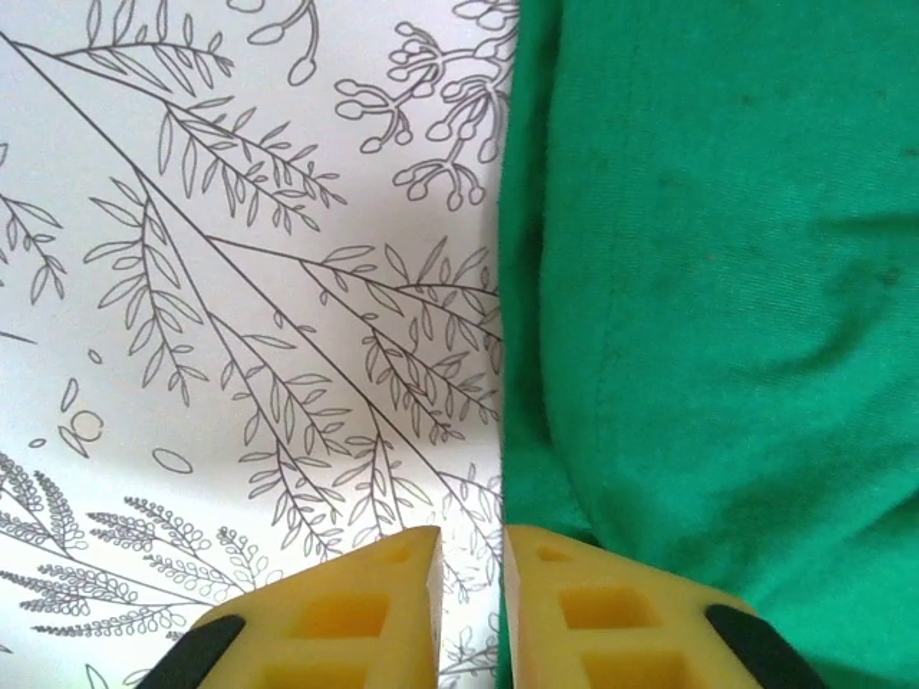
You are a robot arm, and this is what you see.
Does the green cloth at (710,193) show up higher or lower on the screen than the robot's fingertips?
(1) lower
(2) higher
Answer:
(2)
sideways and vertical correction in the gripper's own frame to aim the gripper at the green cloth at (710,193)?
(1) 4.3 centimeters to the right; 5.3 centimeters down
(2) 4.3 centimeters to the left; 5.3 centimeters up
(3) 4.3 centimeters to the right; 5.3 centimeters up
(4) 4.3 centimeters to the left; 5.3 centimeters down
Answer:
(3)
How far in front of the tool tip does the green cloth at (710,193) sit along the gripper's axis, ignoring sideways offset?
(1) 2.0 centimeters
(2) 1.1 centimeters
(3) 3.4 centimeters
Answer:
(3)
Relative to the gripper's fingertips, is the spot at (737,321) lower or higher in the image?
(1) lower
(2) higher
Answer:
(2)
